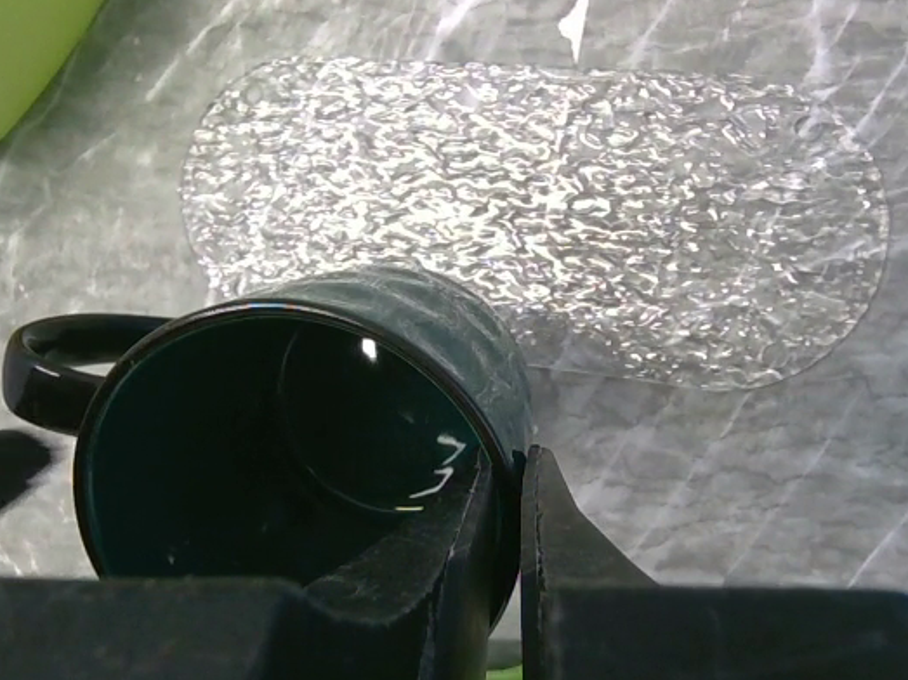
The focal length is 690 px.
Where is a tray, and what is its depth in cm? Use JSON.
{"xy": [540, 209], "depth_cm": 27.6}
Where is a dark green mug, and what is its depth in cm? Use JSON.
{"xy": [280, 434], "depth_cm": 18.8}
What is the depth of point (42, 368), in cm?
14.4
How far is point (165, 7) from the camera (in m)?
0.302
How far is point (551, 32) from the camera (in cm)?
26.8
